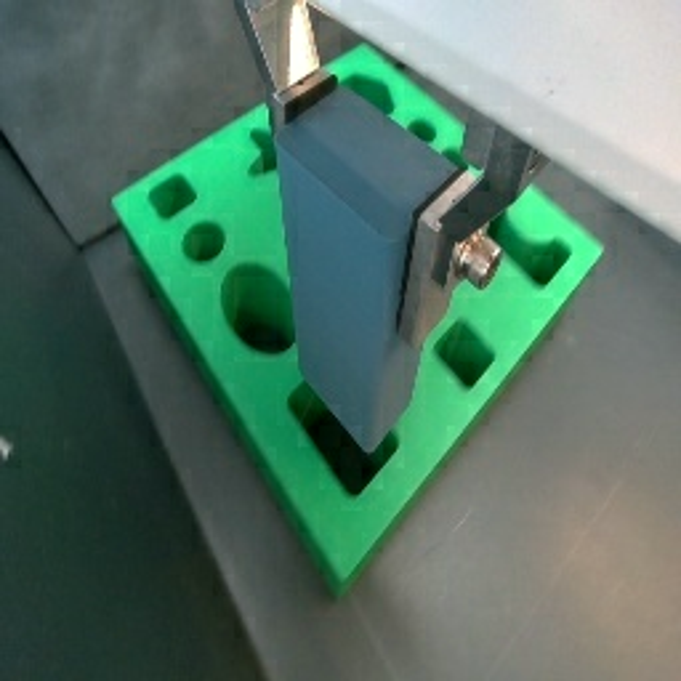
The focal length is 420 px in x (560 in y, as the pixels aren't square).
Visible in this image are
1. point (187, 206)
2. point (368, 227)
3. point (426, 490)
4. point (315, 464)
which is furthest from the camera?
point (187, 206)

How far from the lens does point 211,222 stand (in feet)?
0.872

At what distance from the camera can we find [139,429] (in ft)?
0.790

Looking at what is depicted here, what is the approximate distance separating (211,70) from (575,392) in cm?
33.4

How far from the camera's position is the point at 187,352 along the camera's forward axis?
28.3cm

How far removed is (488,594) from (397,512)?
7.8 cm

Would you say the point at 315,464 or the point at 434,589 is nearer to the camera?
the point at 315,464

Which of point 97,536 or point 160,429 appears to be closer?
point 97,536

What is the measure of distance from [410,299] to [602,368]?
24.0 centimetres

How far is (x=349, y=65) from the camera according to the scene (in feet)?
1.117

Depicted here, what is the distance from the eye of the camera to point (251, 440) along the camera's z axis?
0.714 ft

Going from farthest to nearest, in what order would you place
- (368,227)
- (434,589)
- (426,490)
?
(426,490), (434,589), (368,227)

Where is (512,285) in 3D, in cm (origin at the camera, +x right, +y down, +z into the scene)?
(10.9, -2.6, 25.3)

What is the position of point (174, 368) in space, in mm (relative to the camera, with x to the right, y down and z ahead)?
(-106, 13, 277)

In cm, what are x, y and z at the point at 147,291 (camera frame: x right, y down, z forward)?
(-13.5, -2.8, 30.3)

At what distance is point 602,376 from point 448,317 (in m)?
0.132

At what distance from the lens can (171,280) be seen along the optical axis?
0.245 m

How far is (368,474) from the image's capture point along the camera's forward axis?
0.826 feet

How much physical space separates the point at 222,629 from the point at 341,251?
0.513ft

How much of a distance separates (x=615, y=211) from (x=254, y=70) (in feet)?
1.065

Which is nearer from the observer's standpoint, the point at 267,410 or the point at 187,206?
the point at 267,410

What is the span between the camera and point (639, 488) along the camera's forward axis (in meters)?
0.255

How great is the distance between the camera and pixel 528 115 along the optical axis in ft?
0.219
